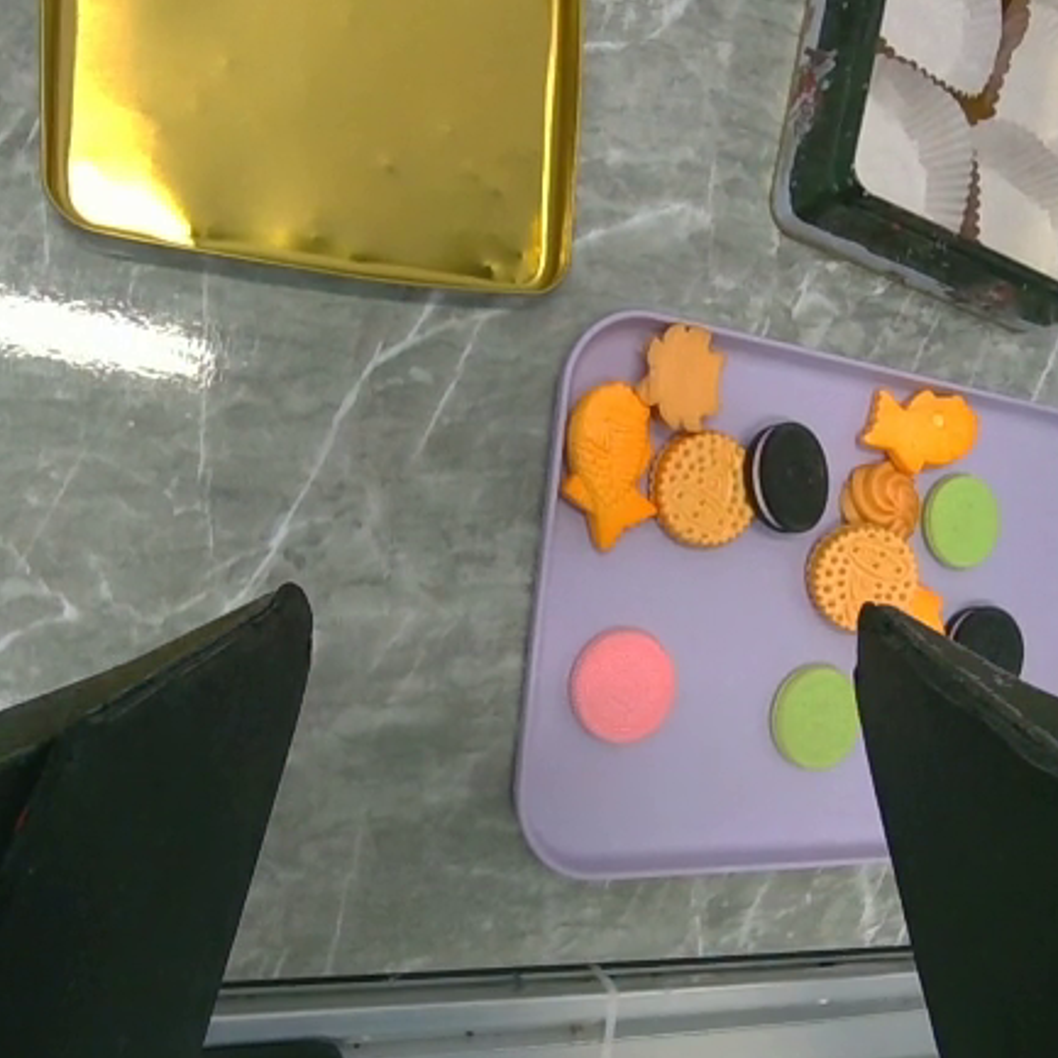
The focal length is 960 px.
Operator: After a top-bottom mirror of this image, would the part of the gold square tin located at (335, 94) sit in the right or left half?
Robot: left
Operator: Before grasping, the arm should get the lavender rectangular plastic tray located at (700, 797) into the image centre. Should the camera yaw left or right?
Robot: right
